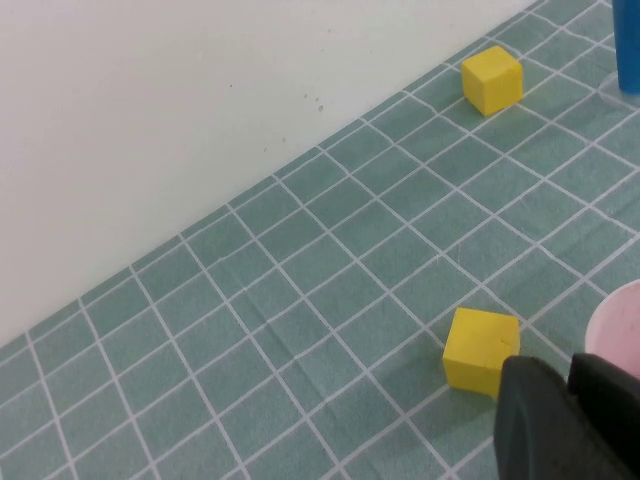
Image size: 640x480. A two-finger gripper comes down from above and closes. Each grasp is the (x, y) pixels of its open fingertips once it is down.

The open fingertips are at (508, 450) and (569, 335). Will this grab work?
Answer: No

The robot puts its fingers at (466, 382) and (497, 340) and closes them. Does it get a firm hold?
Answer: No

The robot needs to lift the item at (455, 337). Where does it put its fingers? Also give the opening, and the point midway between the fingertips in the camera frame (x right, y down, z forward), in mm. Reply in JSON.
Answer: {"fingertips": [[436, 352], [536, 372]], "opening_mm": 58, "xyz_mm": [96, 68, 361]}

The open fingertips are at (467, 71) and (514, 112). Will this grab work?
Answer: Yes

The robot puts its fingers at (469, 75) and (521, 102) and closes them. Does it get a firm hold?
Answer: Yes

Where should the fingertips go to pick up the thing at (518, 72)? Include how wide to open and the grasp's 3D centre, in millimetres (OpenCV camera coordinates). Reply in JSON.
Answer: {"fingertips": [[454, 106], [530, 74]], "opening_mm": 70, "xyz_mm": [145, -133, 521]}

